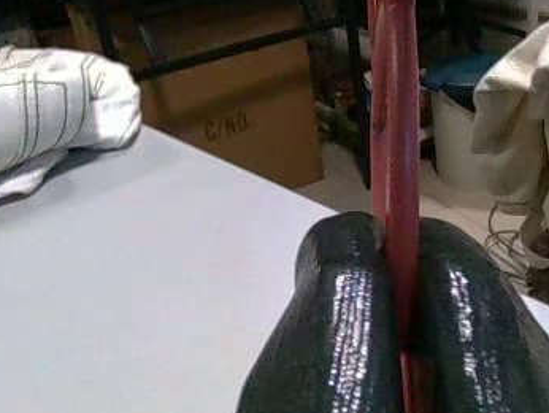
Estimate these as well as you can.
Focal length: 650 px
1. Distance from camera: which is greater, the spot at pixel (348, 262) or the spot at pixel (86, 97)?
The spot at pixel (86, 97).
2. Distance from camera: which is greater, the spot at pixel (34, 310) or the spot at pixel (370, 288)?
The spot at pixel (34, 310).
3. Check whether the distance from the camera to the spot at pixel (348, 328) is below 3 centimetres. (yes/no)
No.
4. Give me the depth of the spot at pixel (375, 388). Give it in centimeters. Roughly is fine. Spell it out.
Six centimetres.
5. How long would a straight line from the spot at pixel (370, 288) to the spot at pixel (86, 97) be, in centimeters? Roughly is fine. Spell it out.
Thirty-six centimetres.
